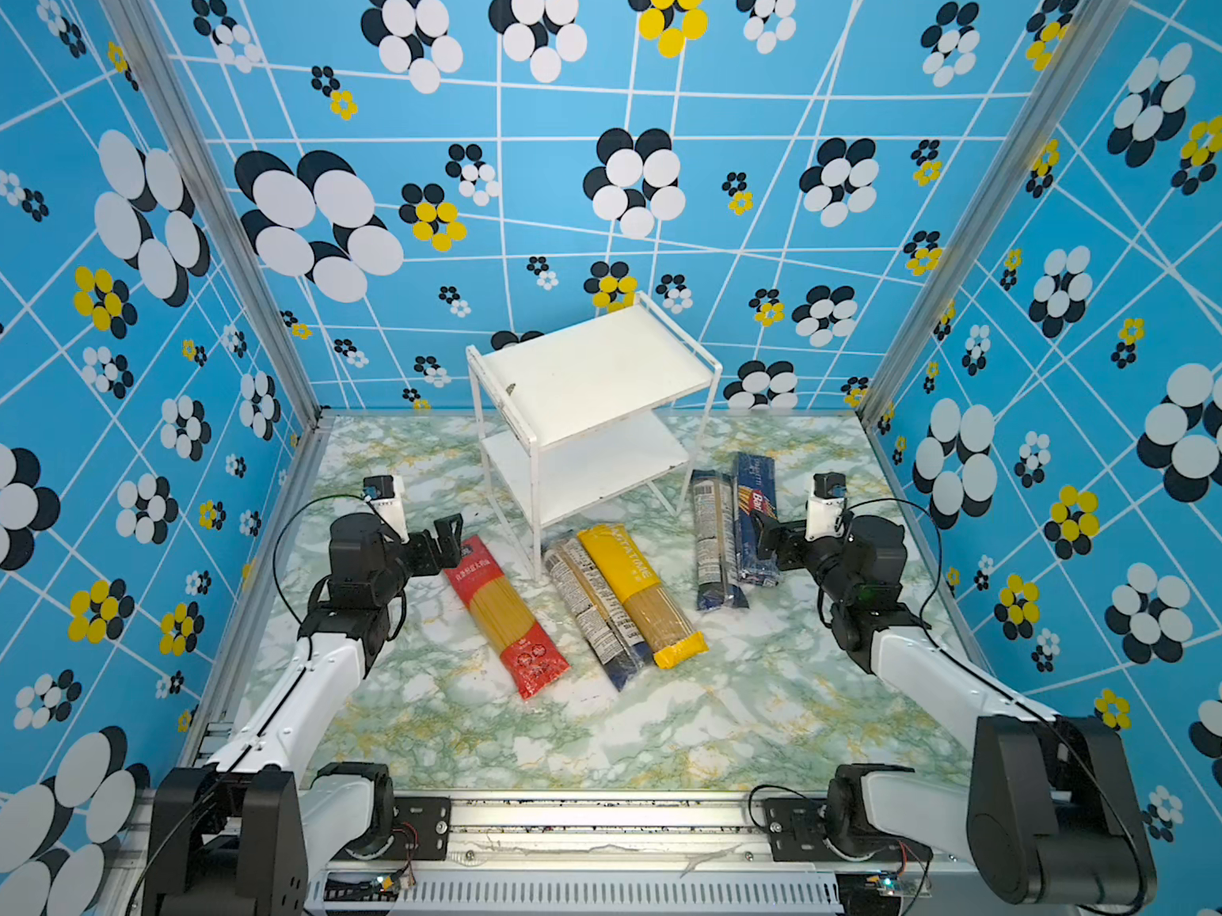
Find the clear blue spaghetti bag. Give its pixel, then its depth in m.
(577, 581), 0.942 m
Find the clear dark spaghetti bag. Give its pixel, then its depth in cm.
(715, 583), 93.8 cm
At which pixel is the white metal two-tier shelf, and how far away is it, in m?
(576, 415), 0.766 m
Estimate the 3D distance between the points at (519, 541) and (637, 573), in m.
0.216
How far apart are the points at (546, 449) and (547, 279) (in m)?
0.435
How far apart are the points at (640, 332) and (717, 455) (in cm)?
38.4
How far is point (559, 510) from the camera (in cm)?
87.4
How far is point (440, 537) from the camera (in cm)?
77.3
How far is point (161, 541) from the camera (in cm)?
81.1
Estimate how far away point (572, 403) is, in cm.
77.8
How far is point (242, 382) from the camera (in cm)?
102.3
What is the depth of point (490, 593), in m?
0.936
